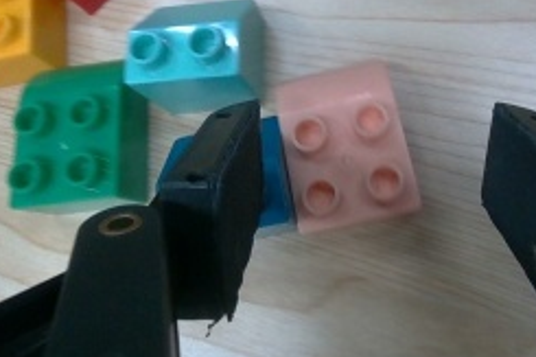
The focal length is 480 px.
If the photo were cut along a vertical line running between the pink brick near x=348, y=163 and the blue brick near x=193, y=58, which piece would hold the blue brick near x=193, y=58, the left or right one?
left
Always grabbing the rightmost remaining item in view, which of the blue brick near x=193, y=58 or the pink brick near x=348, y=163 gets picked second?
the blue brick
